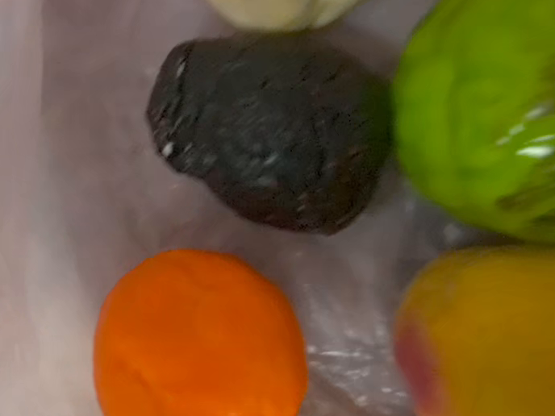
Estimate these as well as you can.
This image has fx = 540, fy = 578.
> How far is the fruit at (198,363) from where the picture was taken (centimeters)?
roughly 16.1 centimeters
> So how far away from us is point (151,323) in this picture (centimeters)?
roughly 16.5 centimeters
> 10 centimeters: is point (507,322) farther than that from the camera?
yes
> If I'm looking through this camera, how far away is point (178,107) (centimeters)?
roughly 17.3 centimeters
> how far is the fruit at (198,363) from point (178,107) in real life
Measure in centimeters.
roughly 7.4 centimeters
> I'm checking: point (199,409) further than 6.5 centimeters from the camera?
yes
